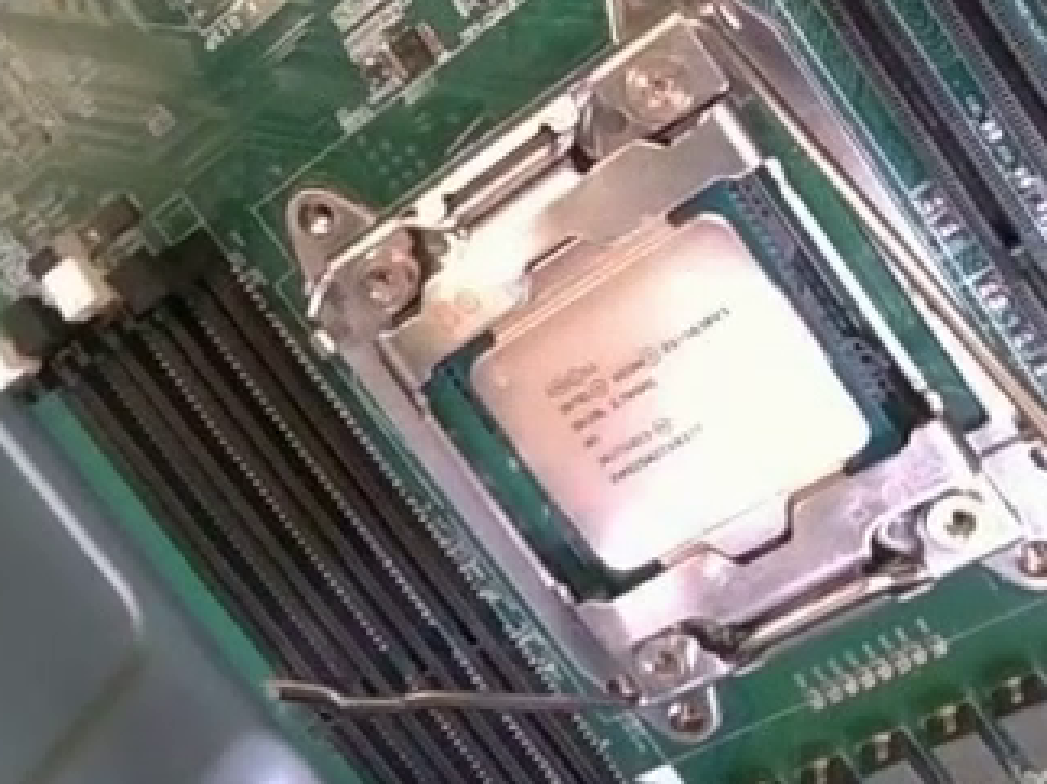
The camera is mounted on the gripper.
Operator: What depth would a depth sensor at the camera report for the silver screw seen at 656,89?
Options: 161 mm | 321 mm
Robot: 161 mm
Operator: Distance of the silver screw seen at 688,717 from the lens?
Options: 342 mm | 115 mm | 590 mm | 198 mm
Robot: 198 mm
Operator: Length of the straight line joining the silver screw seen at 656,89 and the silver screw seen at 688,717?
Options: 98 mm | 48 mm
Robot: 98 mm
